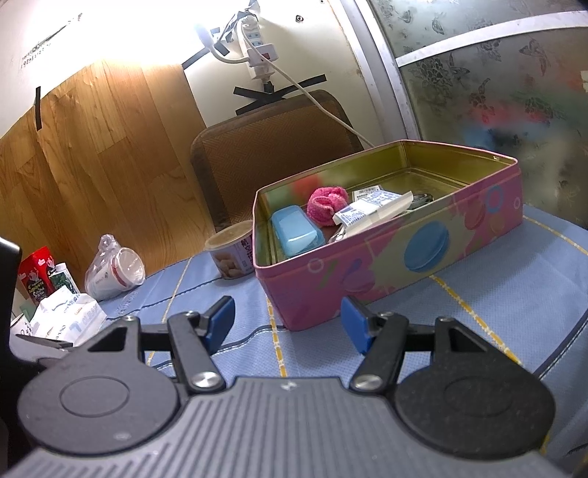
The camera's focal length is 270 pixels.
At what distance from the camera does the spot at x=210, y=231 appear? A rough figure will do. around 61 centimetres
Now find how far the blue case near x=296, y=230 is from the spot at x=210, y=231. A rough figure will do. around 33 centimetres
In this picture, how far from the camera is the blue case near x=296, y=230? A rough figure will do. around 34 centimetres
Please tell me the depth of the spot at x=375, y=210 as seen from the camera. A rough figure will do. around 26 centimetres
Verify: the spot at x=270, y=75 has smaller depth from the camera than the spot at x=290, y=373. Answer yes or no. no
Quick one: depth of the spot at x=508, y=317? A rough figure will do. around 15 centimetres
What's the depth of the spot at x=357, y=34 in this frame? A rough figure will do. around 52 centimetres
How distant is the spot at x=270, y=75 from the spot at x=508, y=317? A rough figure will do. around 61 centimetres
